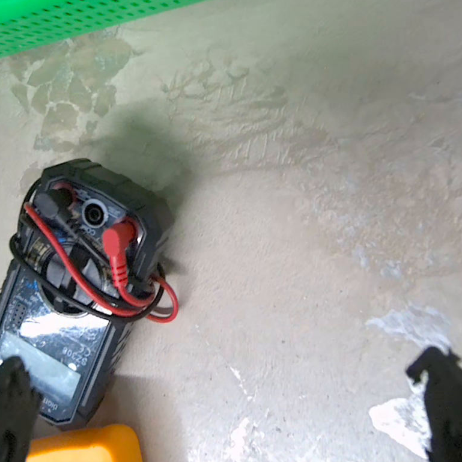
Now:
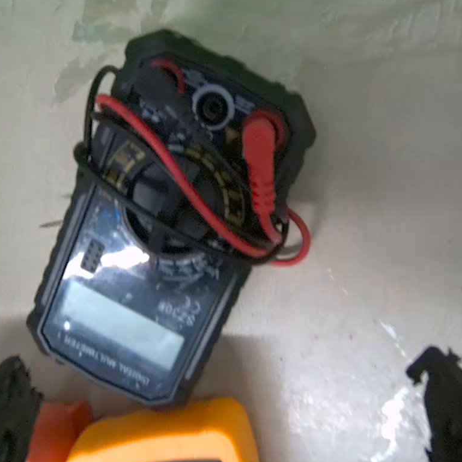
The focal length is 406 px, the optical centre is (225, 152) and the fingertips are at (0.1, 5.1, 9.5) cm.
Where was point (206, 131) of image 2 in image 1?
[90, 229]
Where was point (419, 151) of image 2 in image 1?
[254, 239]
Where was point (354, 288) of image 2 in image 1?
[213, 340]
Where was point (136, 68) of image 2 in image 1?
[46, 188]
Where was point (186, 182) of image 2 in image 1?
[73, 265]
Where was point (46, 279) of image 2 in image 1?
out of view
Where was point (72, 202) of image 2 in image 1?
[7, 275]
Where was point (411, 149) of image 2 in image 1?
[249, 237]
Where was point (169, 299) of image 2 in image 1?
[70, 345]
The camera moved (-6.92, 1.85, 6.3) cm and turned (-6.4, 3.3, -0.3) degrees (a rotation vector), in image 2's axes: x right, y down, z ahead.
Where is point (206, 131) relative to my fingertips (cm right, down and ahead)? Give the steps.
In image 1: (90, 229)
Lens distortion: small
With the camera's turn undone = (90, 229) rotated by (6.4, -3.3, 0.3) degrees = (65, 183)
Shift in x = 65 - 206 = -141 px
Pixels from centre = 65 - 225 = -160 px
Depth = (focal length * move right - pixels from centre * move ahead) / shift = (406 * (-6.92) - (-160) * 6.3) / (-141) = (-2809.52 - (-1008)) / (-141) = -1801.52 / (-141) = 12.8 cm
Right of the camera = (x - centre x) * depth / focal length = (206 - 225) * 12.8 / 406 = -0.6 cm
Down from the camera = (y - centre y) * depth / focal length = (131 - 152) * 12.8 / 406 = -0.7 cm
From the fingertips = (right, down, depth) - fingertips = (-0.6, -0.7, 12.8) - (0.1, 5.1, 9.5) = (-0.7, -5.8, 3.3) cm
Would the fingertips close on that exact spot? no
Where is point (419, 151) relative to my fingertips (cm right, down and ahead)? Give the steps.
In image 1: (254, 239)
Lens distortion: small
With the camera's turn undone = (254, 239) rotated by (6.4, -3.3, 0.3) degrees = (230, 192)
Shift in x = 230 - 419 = -189 px
Pixels from centre = 230 - 225 = 5 px
Depth = (focal length * move right - pixels from centre * move ahead) / shift = (406 * (-6.92) - 5 * 6.3) / (-189) = (-2809.52 - 31.5) / (-189) = -2841.02 / (-189) = 15.0 cm
Right of the camera = (x - centre x) * depth / focal length = (419 - 225) * 15.0 / 406 = 7.2 cm
Down from the camera = (y - centre y) * depth / focal length = (151 - 152) * 15.0 / 406 = 0.0 cm
From the fingertips = (right, down, depth) - fingertips = (7.2, 0.0, 15.0) - (0.1, 5.1, 9.5) = (7.1, -5.1, 5.5) cm
Would the fingertips close on that exact spot? no
